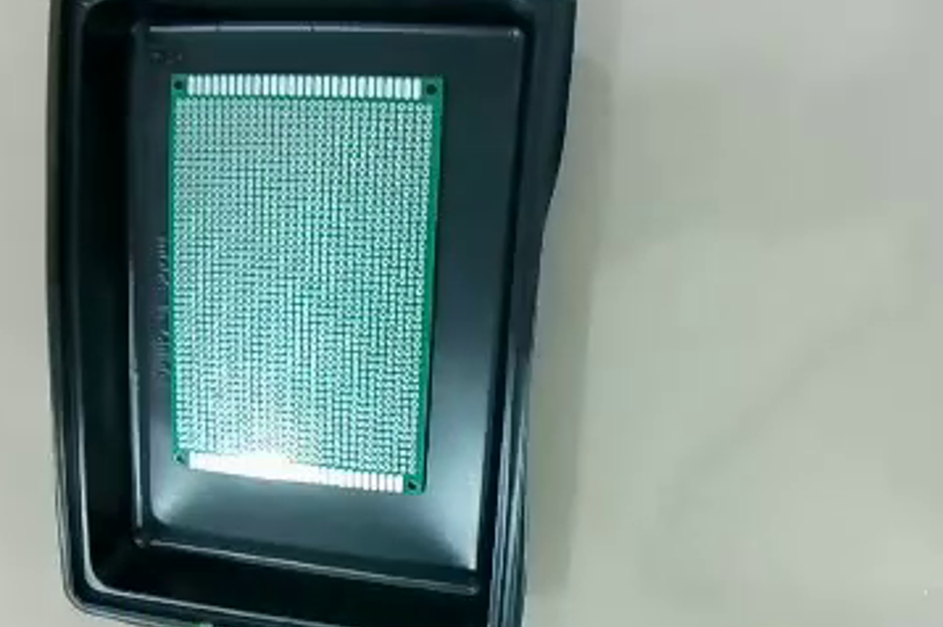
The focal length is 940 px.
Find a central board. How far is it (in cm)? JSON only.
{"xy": [304, 283], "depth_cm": 26.5}
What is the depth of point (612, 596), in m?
0.28
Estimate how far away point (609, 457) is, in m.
0.27
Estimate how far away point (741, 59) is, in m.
0.23
